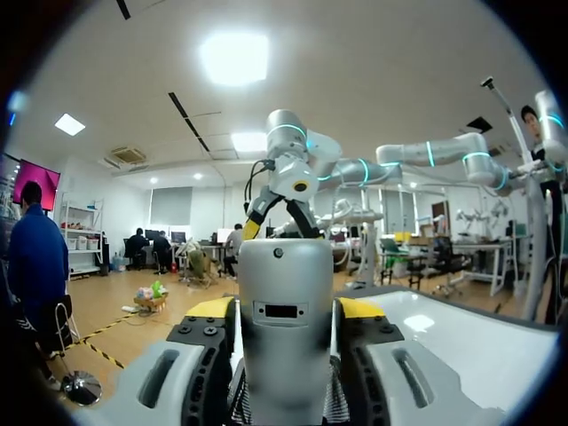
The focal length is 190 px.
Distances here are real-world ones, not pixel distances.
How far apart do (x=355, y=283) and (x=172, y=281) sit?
3.47 metres

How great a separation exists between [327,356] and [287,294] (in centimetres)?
4.6

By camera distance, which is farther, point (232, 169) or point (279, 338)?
point (232, 169)

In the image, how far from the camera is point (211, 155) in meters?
3.52

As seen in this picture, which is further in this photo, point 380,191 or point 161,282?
point 380,191

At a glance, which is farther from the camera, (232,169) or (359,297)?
(232,169)

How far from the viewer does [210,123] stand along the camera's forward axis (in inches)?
94.36

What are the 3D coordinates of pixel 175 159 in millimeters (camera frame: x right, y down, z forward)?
(-2470, -1317, 3412)

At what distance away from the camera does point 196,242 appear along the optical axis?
3872 millimetres

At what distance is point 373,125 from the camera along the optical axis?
98.24 inches

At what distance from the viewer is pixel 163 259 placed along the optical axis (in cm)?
405.0

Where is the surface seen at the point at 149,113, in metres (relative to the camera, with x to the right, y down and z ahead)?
(-1.925, -1.476, 1.747)

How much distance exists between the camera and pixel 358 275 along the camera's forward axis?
7.020 feet

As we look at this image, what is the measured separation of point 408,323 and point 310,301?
0.40 meters

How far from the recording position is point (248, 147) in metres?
3.26

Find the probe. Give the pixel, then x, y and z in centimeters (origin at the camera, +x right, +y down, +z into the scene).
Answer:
[286, 284], at (-0.1, 2.7, 7.5)

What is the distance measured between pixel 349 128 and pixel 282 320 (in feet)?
10.39

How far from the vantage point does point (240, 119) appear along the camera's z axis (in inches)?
94.21
